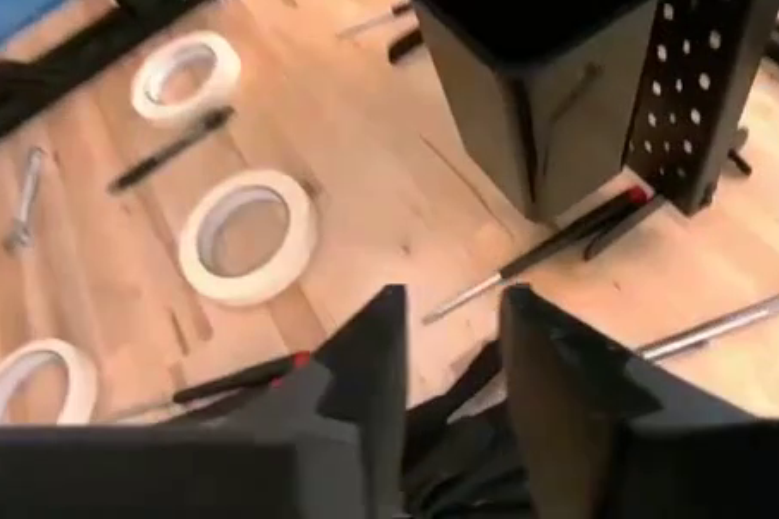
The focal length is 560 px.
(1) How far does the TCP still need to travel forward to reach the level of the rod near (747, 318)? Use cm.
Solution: About 18.3 cm, forward only.
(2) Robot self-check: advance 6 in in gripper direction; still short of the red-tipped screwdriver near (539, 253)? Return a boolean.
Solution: True
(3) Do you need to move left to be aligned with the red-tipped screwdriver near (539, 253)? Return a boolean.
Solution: False
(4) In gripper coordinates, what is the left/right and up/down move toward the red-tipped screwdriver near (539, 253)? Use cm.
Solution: It's 8.1 cm right and 10.1 cm down in the gripper's frame.
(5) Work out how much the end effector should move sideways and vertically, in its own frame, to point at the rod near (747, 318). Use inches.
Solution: Aligning the claw with the rod near (747, 318) in the tool frame takes 7.4 in right and 4.5 in down.
